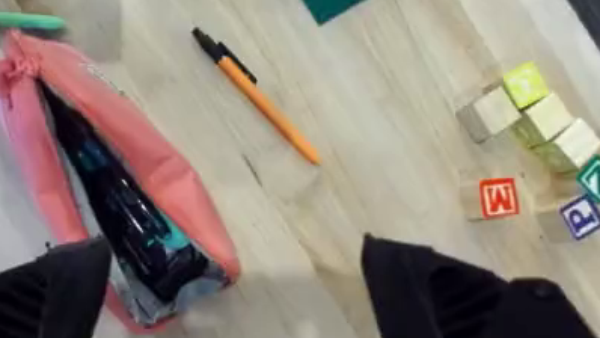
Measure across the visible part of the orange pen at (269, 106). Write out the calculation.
Physical size: about 14.6 cm
Endpoints: (195, 27), (320, 160)
Size in the image = sqrt((320 - 195)^2 + (160 - 27)^2) = 183 px
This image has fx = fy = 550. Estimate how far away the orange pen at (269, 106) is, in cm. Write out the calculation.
Distance = focal length * physical size / size in the image = 550 * 14.6 / 183 = 43.9 cm
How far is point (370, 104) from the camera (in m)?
0.457
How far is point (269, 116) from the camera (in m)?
0.445
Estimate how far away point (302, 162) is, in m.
0.449
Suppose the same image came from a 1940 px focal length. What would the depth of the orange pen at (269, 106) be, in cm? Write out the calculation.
Distance = focal length * physical size / size in the image = 1940 * 14.6 / 183 = 154.8 cm
